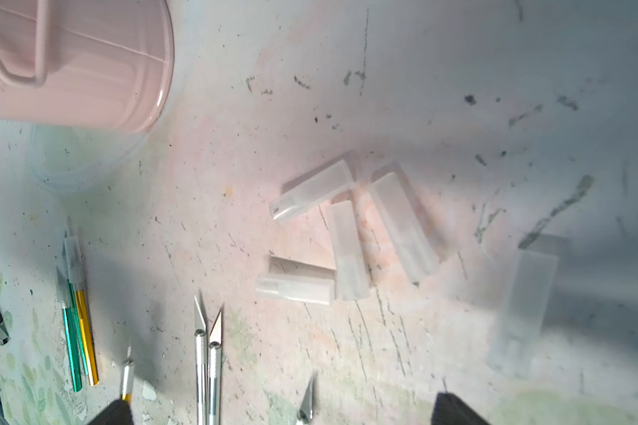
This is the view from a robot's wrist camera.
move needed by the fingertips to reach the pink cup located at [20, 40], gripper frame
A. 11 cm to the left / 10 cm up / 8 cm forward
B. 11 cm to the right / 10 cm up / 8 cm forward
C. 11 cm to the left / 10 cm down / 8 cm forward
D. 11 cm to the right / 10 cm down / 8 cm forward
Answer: A. 11 cm to the left / 10 cm up / 8 cm forward
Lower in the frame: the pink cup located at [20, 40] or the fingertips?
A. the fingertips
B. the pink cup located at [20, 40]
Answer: A. the fingertips
